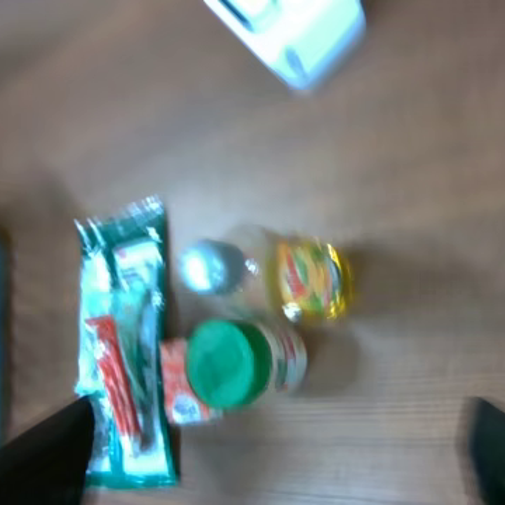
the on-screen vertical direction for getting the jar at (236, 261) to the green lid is down
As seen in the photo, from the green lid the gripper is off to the right.
